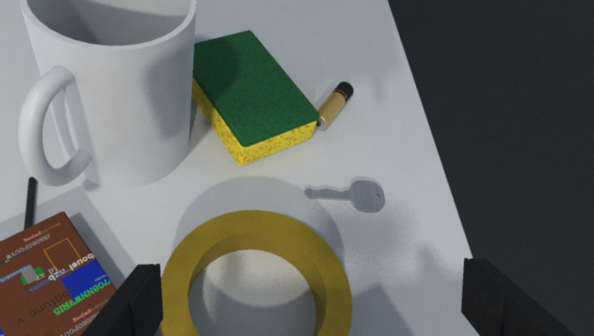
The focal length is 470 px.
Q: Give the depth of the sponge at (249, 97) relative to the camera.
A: 335 mm.
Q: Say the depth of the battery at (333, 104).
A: 371 mm.
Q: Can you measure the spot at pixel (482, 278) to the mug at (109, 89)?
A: 188 mm.
